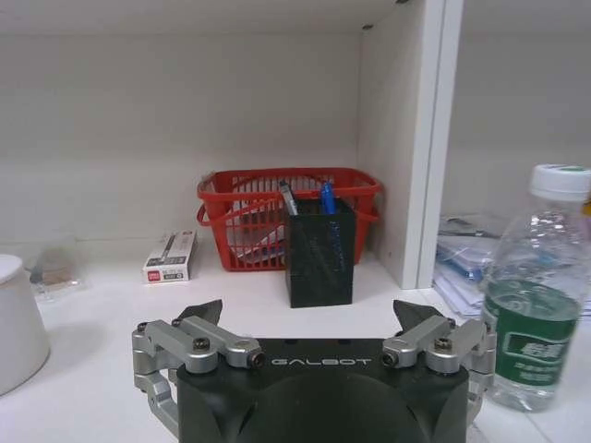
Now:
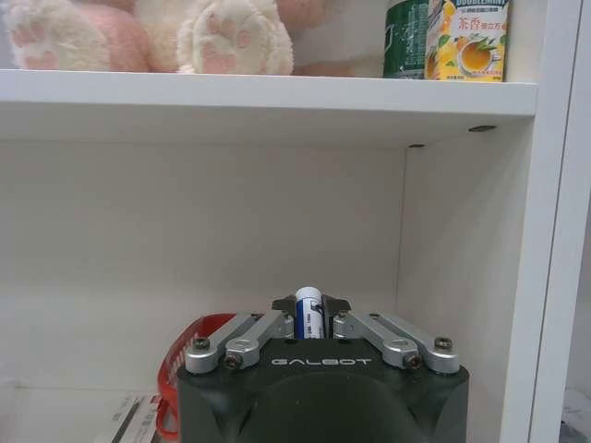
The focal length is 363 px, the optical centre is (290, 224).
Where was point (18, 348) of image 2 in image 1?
[71, 210]
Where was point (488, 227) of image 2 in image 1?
[406, 69]
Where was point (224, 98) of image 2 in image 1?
out of view
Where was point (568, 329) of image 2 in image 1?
[446, 122]
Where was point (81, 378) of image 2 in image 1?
[123, 230]
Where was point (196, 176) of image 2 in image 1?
[199, 62]
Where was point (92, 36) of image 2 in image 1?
out of view
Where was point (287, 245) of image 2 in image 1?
[273, 116]
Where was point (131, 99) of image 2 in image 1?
out of view
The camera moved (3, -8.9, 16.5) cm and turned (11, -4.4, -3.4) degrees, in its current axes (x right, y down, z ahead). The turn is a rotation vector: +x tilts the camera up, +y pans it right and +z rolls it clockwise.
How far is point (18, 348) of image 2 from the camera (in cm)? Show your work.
Same point in image 1: (71, 210)
Lens distortion: small
With the camera's turn undone = (71, 210) rotated by (-11, 4.4, 3.4) degrees = (105, 267)
Parallax in x = 105 - 18 = 87 px
Pixels from centre = 105 - 290 = -185 px
Depth = (focal length · move right - pixels from centre · move ahead) / parallax = (363 · 3 - (-185) · 16.5) / 87 = (1089 - (-3052.5)) / 87 = 4141.5 / 87 = 47.6 cm
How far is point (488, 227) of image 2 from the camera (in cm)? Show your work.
Same point in image 1: (406, 69)
Lens distortion: small
With the camera's turn undone = (406, 69) rotated by (-11, 4.4, 3.4) degrees = (437, 150)
Parallax in y = 150 - 227 = -77 px
Pixels from centre = 150 - 224 = -74 px
Depth = (focal length · move down - pixels from centre · move ahead) / parallax = (363 · (-8.9) - (-74) · 16.5) / (-77) = (-3230.7 - (-1221)) / (-77) = -2009.7 / (-77) = 26.1 cm
